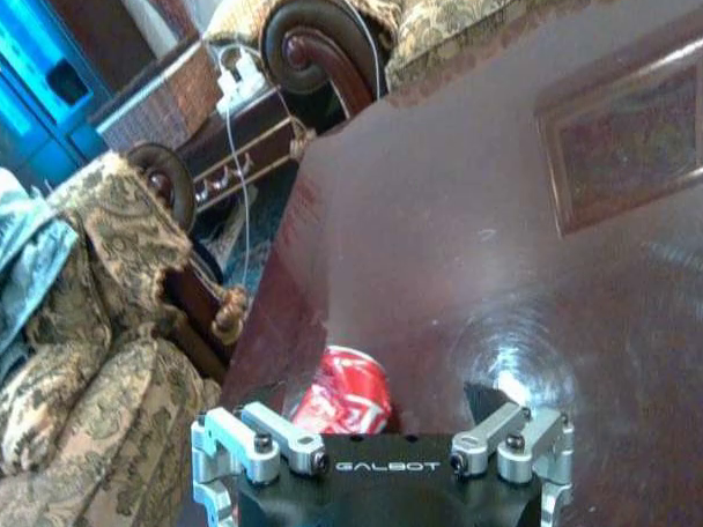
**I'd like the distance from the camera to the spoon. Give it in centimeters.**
no spoon in this image

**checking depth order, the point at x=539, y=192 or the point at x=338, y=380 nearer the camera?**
the point at x=338, y=380

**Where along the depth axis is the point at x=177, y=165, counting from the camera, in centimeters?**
approx. 98.2 cm

